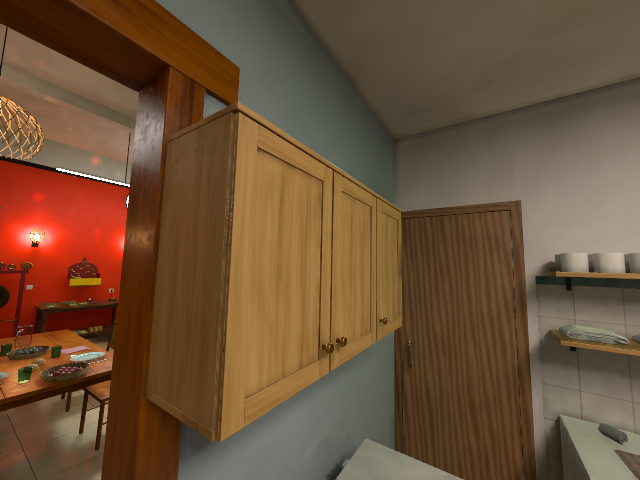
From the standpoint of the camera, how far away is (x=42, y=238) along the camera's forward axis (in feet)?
15.79

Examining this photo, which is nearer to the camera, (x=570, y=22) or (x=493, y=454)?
(x=570, y=22)

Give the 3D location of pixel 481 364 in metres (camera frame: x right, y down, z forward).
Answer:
(1.104, 0.851, 1.742)

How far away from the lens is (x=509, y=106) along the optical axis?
1750 mm

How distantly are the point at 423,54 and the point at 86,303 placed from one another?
22.209ft

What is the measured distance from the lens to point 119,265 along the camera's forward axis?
5952mm

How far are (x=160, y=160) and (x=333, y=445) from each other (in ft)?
4.71

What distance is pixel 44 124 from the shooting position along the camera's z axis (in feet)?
14.79

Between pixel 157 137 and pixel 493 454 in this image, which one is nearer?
pixel 157 137

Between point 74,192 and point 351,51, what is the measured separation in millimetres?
6663

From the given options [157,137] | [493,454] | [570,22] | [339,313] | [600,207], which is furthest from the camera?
[493,454]

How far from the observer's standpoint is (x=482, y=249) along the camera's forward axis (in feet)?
5.91

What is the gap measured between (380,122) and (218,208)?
184.0 cm

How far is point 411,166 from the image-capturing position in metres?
2.13

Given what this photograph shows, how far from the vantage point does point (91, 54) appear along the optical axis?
0.61m

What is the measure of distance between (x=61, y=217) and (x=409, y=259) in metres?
6.76

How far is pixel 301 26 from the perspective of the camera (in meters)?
1.15

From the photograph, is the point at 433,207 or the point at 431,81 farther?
the point at 433,207

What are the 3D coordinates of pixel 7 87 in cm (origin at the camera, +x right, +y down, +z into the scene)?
(-435.4, -212.5, 355.1)

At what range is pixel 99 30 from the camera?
1.801 ft

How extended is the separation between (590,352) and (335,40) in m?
2.21

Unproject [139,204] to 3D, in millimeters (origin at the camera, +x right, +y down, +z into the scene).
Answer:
(-473, -93, 668)

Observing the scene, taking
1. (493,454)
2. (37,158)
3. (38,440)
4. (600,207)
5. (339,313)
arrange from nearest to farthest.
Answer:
(339,313)
(600,207)
(493,454)
(38,440)
(37,158)
